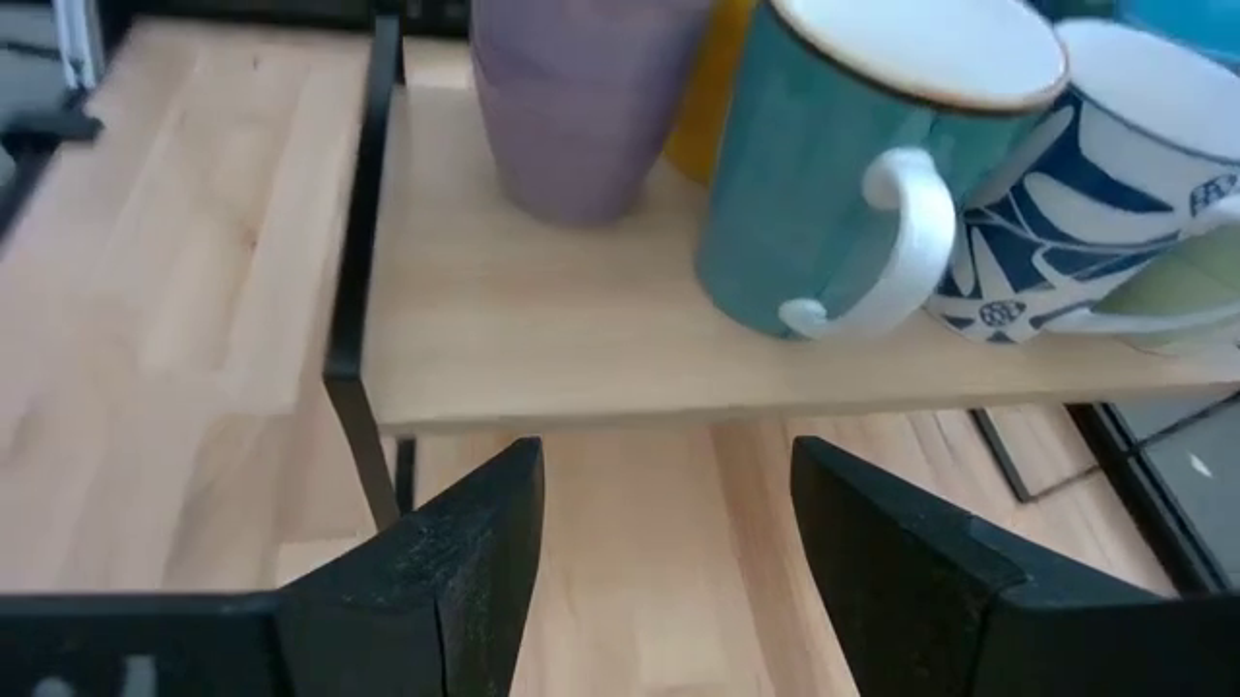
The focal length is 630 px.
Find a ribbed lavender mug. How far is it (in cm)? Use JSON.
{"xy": [584, 60], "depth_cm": 21.4}
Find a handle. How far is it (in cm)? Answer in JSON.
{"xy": [901, 182], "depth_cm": 17.1}
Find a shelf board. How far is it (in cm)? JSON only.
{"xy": [545, 328], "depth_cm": 24.8}
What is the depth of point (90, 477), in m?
0.331
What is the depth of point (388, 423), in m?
0.214
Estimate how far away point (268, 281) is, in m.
0.418
